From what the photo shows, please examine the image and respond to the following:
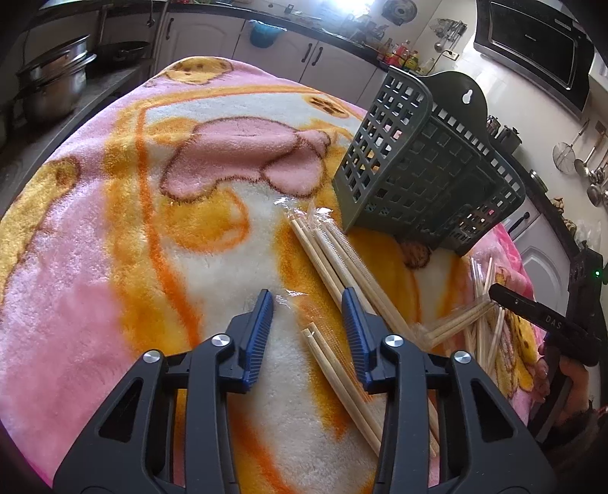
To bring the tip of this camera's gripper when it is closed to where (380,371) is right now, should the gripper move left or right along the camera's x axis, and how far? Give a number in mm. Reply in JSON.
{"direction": "right", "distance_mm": 26}

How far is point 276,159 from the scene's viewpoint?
19.8cm

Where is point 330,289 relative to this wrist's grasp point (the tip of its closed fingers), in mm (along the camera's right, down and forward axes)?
(16, -7, 6)

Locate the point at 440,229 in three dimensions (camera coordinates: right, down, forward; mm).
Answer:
(131, -12, 197)

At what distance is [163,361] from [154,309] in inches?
1.52

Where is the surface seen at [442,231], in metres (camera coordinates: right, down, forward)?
(0.135, -0.010, 0.199)

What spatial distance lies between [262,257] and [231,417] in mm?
90

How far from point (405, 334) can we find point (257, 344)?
0.308 feet

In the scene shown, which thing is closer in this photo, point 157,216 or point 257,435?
point 257,435

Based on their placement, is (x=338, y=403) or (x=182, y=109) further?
(x=182, y=109)

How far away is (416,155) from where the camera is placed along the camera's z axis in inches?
5.06

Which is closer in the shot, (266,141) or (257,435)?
(257,435)

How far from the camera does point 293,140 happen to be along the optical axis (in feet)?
0.70

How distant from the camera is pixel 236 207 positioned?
0.15 metres

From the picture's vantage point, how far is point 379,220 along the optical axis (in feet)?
0.59

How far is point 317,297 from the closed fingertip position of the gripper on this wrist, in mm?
9

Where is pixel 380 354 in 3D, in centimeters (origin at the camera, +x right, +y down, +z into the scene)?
(2.8, 4.1, 7.4)

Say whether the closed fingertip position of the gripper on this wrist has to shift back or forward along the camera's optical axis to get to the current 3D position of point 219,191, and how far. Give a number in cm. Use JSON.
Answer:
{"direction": "forward", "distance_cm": 2.3}

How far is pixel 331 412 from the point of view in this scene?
9.4 cm

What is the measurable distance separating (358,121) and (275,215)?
32.9 cm

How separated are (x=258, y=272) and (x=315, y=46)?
134.7cm

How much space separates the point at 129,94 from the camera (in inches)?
7.77

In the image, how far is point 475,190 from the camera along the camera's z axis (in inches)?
6.05

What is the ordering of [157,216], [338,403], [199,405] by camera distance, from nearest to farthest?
[199,405] → [338,403] → [157,216]

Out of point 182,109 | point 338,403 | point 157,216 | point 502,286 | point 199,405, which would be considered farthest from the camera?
point 182,109

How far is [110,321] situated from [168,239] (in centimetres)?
5.8

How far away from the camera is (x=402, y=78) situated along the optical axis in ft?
0.40
